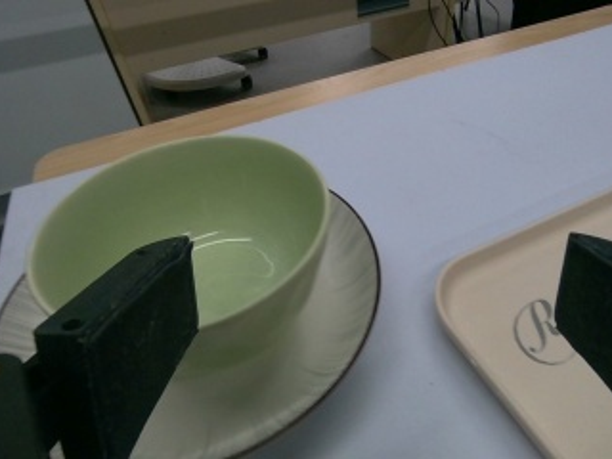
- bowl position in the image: (213, 220)
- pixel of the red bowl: Not in frame.
